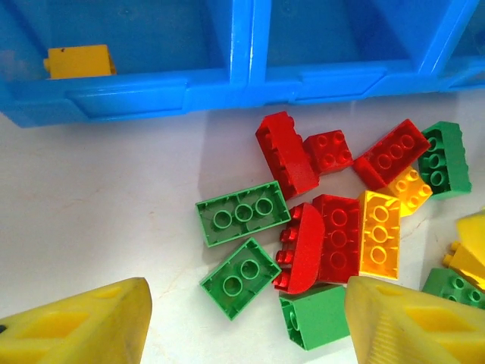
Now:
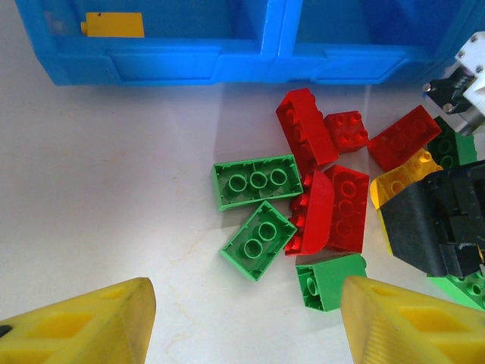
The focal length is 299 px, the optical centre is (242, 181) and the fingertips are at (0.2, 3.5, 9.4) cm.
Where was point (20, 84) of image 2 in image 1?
out of view
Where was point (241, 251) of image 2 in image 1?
[221, 288]
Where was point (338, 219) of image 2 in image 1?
[331, 251]
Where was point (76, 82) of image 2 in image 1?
[41, 124]
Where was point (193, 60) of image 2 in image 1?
[160, 94]
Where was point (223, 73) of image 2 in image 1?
[194, 103]
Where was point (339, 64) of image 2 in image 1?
[316, 85]
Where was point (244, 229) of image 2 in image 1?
[226, 265]
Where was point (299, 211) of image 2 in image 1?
[289, 244]
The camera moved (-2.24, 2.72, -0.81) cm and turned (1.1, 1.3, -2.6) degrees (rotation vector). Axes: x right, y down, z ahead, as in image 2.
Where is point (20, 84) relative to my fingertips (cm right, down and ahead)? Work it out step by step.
Same point in image 1: out of view, so can't triangulate
Estimated depth: about 22.3 cm
Right of the camera: about -16.9 cm
Down from the camera: about -7.3 cm
Offset = (right, down, depth) - fingertips = (-16.9, -7.3, 22.3) - (0.2, 3.5, 9.4) = (-17.1, -10.8, 12.9) cm
Is that point where the fingertips would close? no
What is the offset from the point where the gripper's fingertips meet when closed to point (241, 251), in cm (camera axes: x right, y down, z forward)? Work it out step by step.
Same point in image 1: (221, 288)
Lens distortion: small
Corrected for the turn = (221, 288) rotated by (-1.1, -1.3, 2.6) degrees = (209, 294)
Parallax in y = 294 - 251 = 43 px
Pixels from centre = 294 - 181 = 113 px
Depth = (focal length * move down - pixels from centre * move ahead) / parallax = (299 * 2.72 - 113 * (-0.81)) / 43 = (813.28 - (-91.53)) / 43 = 904.81 / 43 = 21.0 cm
Right of the camera = (x - centre x) * depth / focal length = (241 - 242) * 21.0 / 299 = -0.1 cm
Down from the camera = (y - centre y) * depth / focal length = (251 - 181) * 21.0 / 299 = 4.9 cm
Offset = (right, down, depth) - fingertips = (-0.1, 4.9, 21.0) - (0.2, 3.5, 9.4) = (-0.3, 1.4, 11.6) cm
Is that point where the fingertips would close? no
